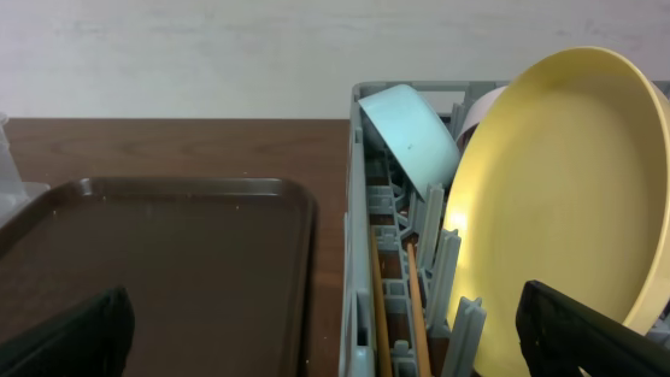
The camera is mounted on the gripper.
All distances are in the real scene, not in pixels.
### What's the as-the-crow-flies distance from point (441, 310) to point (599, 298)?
9.8 centimetres

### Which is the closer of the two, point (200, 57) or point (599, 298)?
point (599, 298)

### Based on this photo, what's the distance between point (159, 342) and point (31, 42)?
55.1 centimetres

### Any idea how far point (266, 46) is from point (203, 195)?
24.9 centimetres

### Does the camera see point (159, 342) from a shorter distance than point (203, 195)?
yes

